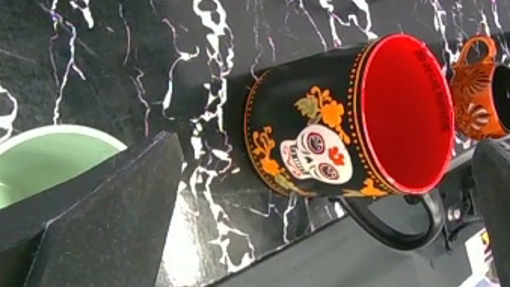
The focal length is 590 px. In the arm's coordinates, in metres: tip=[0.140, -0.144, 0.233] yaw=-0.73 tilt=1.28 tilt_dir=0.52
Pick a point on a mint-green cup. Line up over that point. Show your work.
Mint-green cup: at (35, 160)
Where the gripper would land: (3, 185)
Gap right in the picture ~ -0.006 m (measured in the arm's xy plane; from this camera angle, the point appears right of the landing spot)
Gap up in the picture ~ 0.008 m
Picture right, in the arm's axes = (cos(yaw), sin(yaw)) = (cos(-0.73), sin(-0.73)) = (0.745, -0.667)
Picture up, in the arm's axes = (-sin(yaw), cos(yaw)) = (0.667, 0.745)
Move = gap right * picture right + gap up * picture up = -0.006 * (0.745, -0.667) + 0.008 * (0.667, 0.745) = (0.001, 0.010) m
New position = tip + move = (0.140, -0.144) + (0.001, 0.010) = (0.141, -0.134) m
Distance to move = sqrt(0.001**2 + 0.010**2) = 0.010 m
Lined up to begin with (within 0.02 m)? 0.010 < 0.02, so yes
